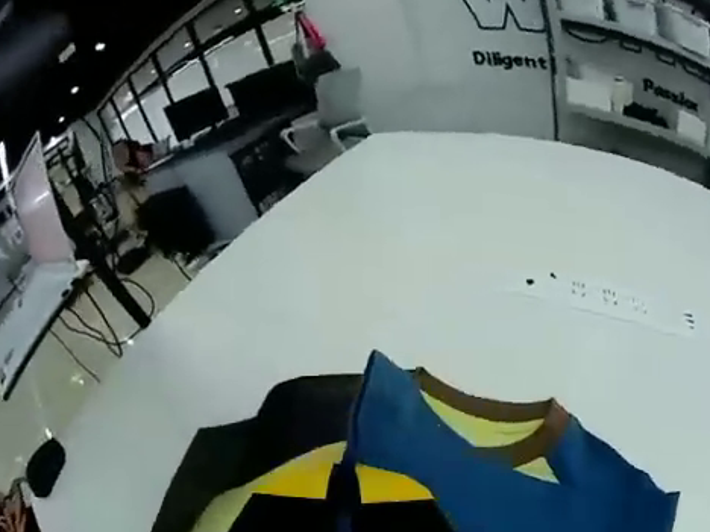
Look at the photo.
- more distant: the spot at (x=376, y=496) or the spot at (x=505, y=484): the spot at (x=505, y=484)
- the spot at (x=458, y=105) camera depth: 205.0 centimetres
- proximity winner the spot at (x=452, y=358) vs the spot at (x=190, y=165): the spot at (x=452, y=358)
- the spot at (x=252, y=65) depth: 296.8 centimetres
- the spot at (x=275, y=388) distance to camera: 24.6 centimetres
- straight-line distance the spot at (x=452, y=358) to the spot at (x=376, y=496): 21.0 centimetres
- 3D dist the spot at (x=505, y=484) to the spot at (x=190, y=165): 228.1 centimetres
